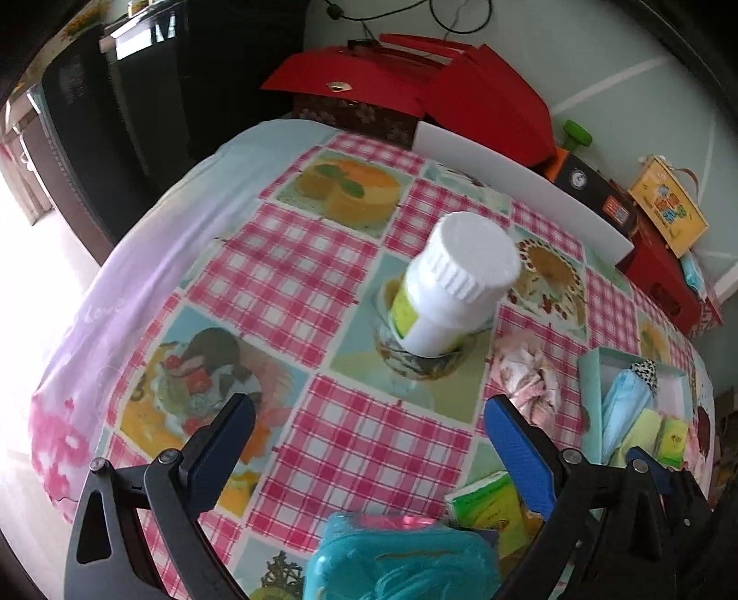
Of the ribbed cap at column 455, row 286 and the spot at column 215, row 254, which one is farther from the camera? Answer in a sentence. The spot at column 215, row 254 sits farther back.
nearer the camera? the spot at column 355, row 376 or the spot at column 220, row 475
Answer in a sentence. The closer one is the spot at column 220, row 475.
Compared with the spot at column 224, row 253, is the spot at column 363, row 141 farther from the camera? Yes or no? Yes.
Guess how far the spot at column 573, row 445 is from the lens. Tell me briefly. Maybe 18.8 cm.
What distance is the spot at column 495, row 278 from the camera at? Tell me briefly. 12.6 cm.
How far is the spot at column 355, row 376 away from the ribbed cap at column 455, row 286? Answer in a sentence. They're about 10.0 cm apart.
